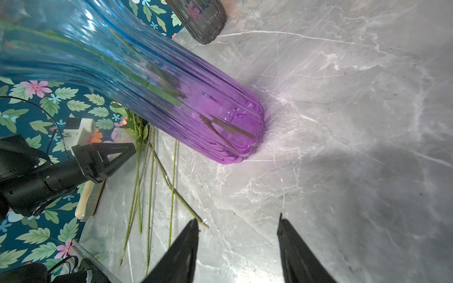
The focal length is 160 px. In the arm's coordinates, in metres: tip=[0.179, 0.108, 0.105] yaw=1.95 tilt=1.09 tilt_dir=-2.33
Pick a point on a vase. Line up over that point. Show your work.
Vase: pixel (84, 42)
Where the gripper would land: (295, 224)
Error right in the image ≈ -0.056 m
Error up in the image ≈ 0.104 m
Image right, in the arm's axes = (cos(yaw), sin(yaw)) = (cos(1.95), sin(1.95)) = (-0.370, 0.929)
Image up, in the arm's axes = (-sin(yaw), cos(yaw)) = (-0.929, -0.370)
Move = error right × image right + error up × image up = -0.056 × (-0.370, 0.929) + 0.104 × (-0.929, -0.370) = (-0.076, -0.091) m
Goal = tip + move = (0.179, 0.108) + (-0.076, -0.091) = (0.103, 0.017) m
Distance to move = √((-0.076)² + (-0.091)²) = 0.119 m
Lined up already (within 0.02 m)? 0.119 ≥ 0.02, so no
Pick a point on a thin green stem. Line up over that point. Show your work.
Thin green stem: pixel (173, 154)
Where the gripper would land: (295, 224)
Error right in the image ≈ -0.244 m
Error up in the image ≈ 0.128 m
Image right, in the arm's axes = (cos(yaw), sin(yaw)) = (cos(1.95), sin(1.95)) = (-0.370, 0.929)
Image up, in the arm's axes = (-sin(yaw), cos(yaw)) = (-0.929, -0.370)
Move = error right × image right + error up × image up = -0.244 × (-0.370, 0.929) + 0.128 × (-0.929, -0.370) = (-0.029, -0.274) m
Goal = tip + move = (0.179, 0.108) + (-0.029, -0.274) = (0.150, -0.166) m
Distance to move = √((-0.029)² + (-0.274)²) = 0.276 m
Lined up already (within 0.02 m)? 0.276 ≥ 0.02, so no
